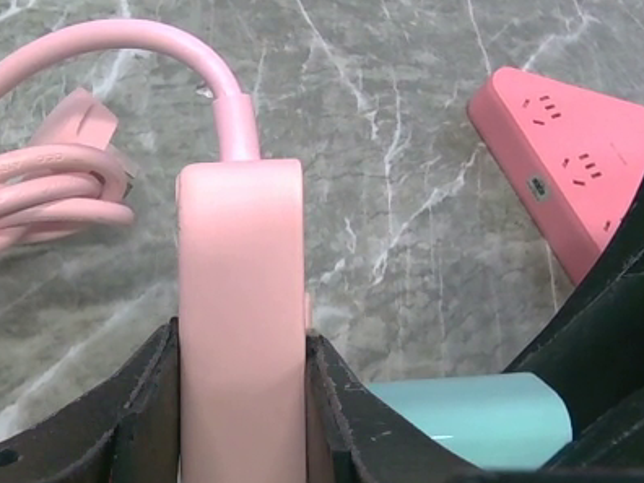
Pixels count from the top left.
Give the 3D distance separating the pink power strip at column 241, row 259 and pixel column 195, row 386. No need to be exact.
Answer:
approx. 1 inch
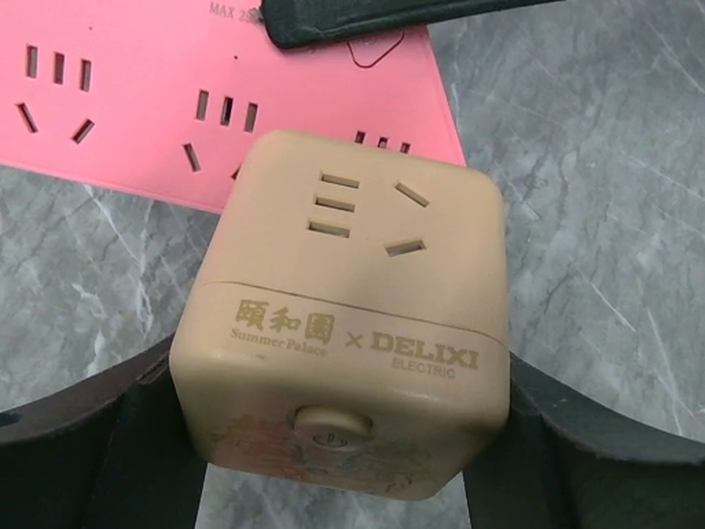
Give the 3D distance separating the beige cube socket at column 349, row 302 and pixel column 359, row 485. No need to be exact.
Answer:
approx. 2 inches
